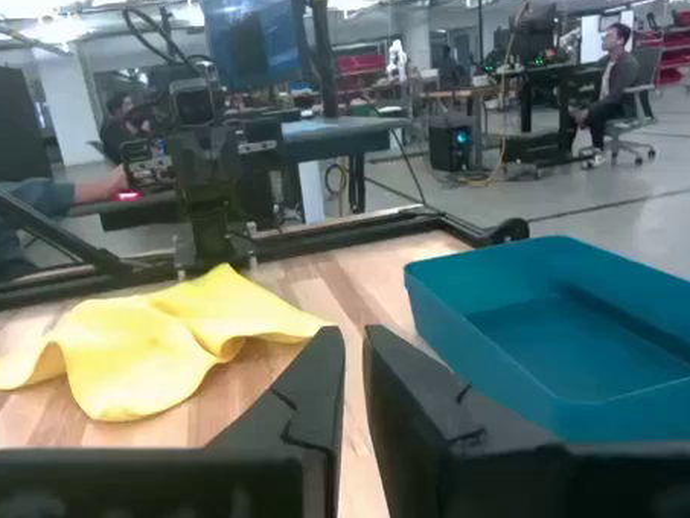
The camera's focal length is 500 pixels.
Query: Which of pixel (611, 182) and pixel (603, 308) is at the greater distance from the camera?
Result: pixel (611, 182)
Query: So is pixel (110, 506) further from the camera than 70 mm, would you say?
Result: no
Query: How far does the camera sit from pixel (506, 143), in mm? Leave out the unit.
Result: 4302
